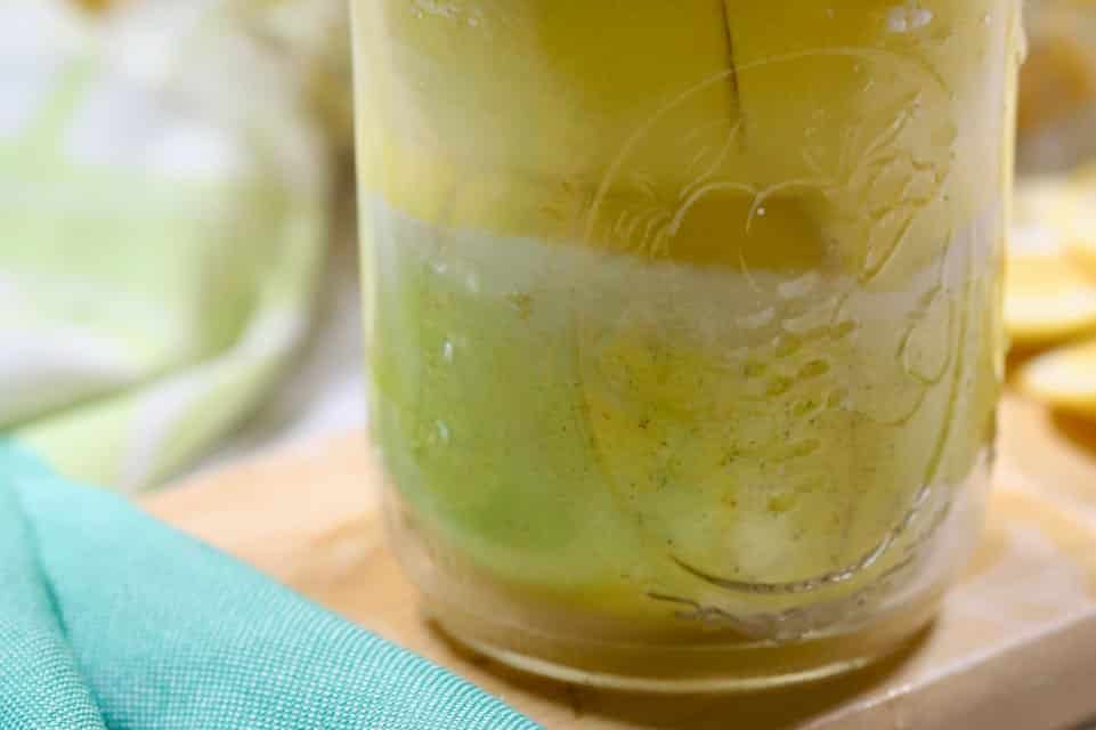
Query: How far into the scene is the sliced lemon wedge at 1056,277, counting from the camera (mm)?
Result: 391 millimeters
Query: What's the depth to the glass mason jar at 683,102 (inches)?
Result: 11.5 inches
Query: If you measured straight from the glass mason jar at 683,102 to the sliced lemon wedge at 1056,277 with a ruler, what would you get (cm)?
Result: 11.2 centimeters
